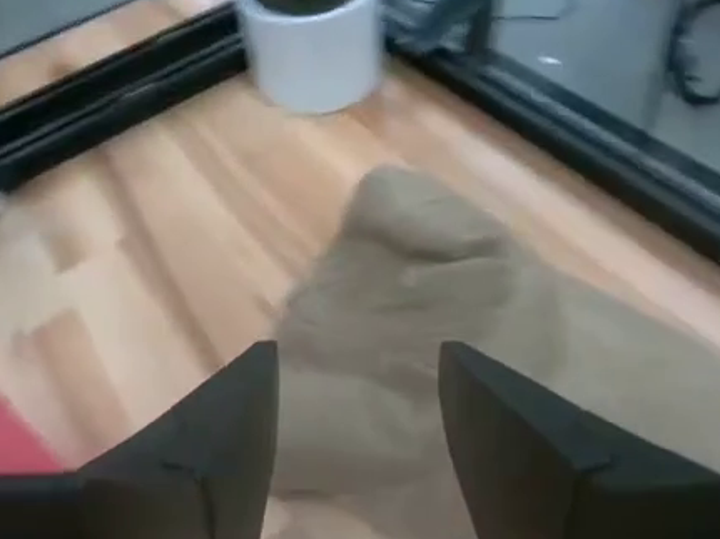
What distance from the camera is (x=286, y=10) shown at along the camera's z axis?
37.1 centimetres

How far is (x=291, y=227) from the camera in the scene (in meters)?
0.34

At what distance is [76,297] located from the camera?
0.31 m

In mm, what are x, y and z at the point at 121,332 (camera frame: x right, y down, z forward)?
(-136, 36, 297)

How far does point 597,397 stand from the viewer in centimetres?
21.8

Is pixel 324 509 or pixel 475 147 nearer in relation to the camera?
pixel 324 509

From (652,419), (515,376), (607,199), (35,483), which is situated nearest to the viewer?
(35,483)

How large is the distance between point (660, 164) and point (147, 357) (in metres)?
0.31

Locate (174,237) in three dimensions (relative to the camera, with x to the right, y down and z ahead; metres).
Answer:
(-0.119, -0.020, 0.337)

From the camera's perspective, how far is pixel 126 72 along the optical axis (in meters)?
0.42

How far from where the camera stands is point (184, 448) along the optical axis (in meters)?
0.06

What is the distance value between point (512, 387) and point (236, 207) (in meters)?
0.29

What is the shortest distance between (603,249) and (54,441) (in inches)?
12.28

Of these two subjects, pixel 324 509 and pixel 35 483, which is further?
pixel 324 509

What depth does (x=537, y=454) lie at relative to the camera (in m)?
0.07

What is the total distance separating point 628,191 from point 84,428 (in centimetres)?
32.7

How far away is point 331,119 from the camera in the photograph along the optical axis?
0.40 meters

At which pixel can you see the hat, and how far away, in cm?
(453, 309), 24.5 cm
